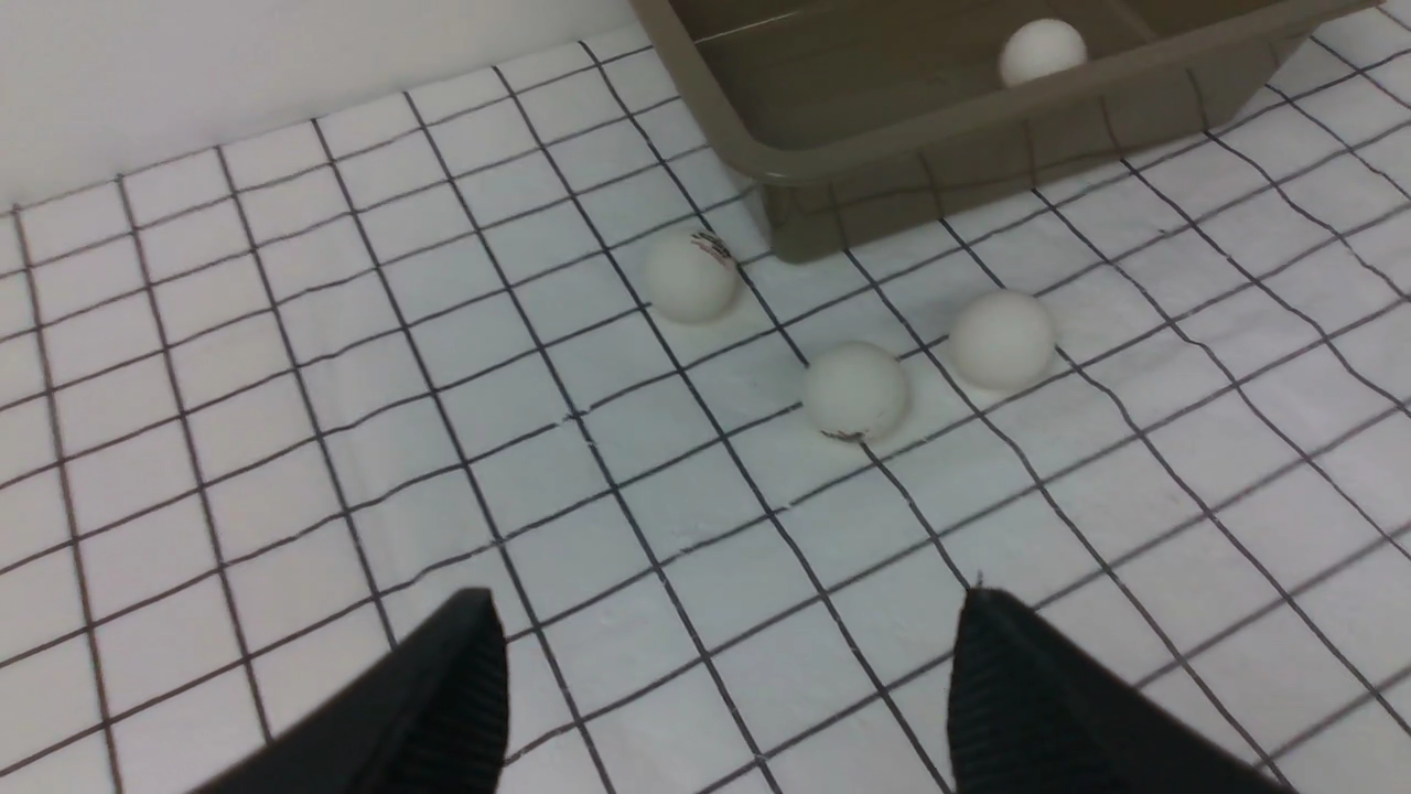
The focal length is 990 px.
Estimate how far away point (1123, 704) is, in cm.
8.8
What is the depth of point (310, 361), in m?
0.43
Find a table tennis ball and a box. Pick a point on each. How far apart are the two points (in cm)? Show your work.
Table tennis ball: at (691, 277), depth ≈ 41.2 cm
Box: at (937, 182), depth ≈ 42.8 cm
Difference across the image ≈ 11.4 cm
Depth difference = 42.8 - 41.2 = 1.6 cm
Total distance = √(difference across the image² + depth difference²) = √(11.4² + 1.6²) = 11.5 cm
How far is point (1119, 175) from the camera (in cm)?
47.7
